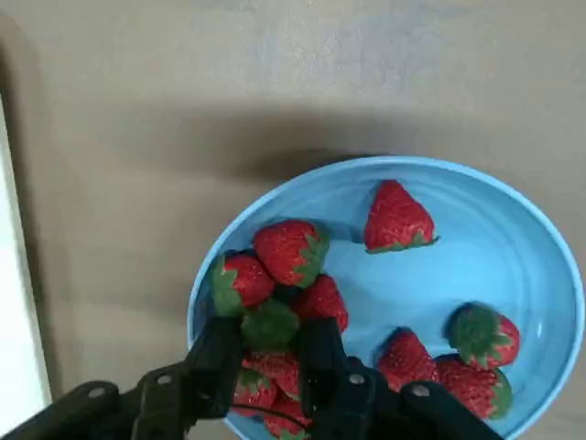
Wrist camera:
How far does the spot at pixel <181, 260> sit from the spot at pixel <498, 355>, in cm? Round it. Answer in a sentence.
=> The estimated distance from the spot at pixel <181, 260> to the spot at pixel <498, 355> is 17 centimeters.
If you measured from the camera, would the spot at pixel <406, 57> or the spot at pixel <216, 225> be closer? Answer in a sentence.
=> Between the spot at pixel <406, 57> and the spot at pixel <216, 225>, the lens is nearest to the spot at pixel <406, 57>.
Estimate, in the real 3D scene, the distance from the spot at pixel <216, 225> to the spot at pixel <406, 57>. Report lengths in cm. Round it. Answer in a sentence.
=> The actual distance between the spot at pixel <216, 225> and the spot at pixel <406, 57> is close to 12 centimeters.
what depth is the spot at pixel <498, 355> at
Report lengths in cm. Round it. Answer in a sentence.
=> The depth of the spot at pixel <498, 355> is 17 centimeters.
Please give distance of the spot at pixel <295, 312> from the spot at pixel <119, 163>. Report lengths in cm. Round it. Answer in a sentence.
=> The spot at pixel <119, 163> lies at a distance from the spot at pixel <295, 312> of about 12 centimeters.
Let me know the depth of the spot at pixel <295, 312>. Report lengths in cm. Round it. Answer in a sentence.
=> Looking through the camera, the spot at pixel <295, 312> is about 17 centimeters away.
Is the spot at pixel <181, 260> at less than 30 centimeters from the camera?
=> yes
